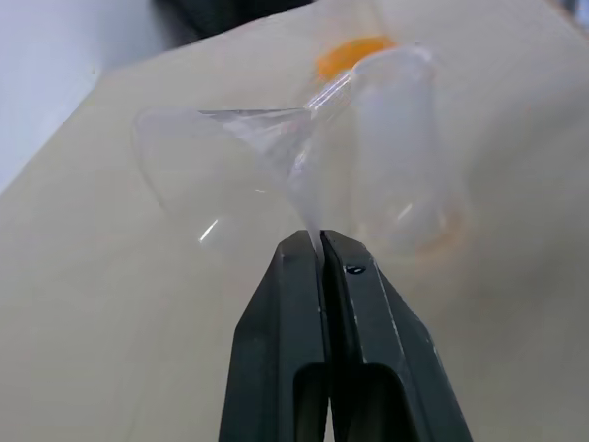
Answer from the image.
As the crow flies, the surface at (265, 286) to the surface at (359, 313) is 18 millimeters.
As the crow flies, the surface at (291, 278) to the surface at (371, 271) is 15 millimeters.
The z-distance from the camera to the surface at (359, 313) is 64 millimeters.
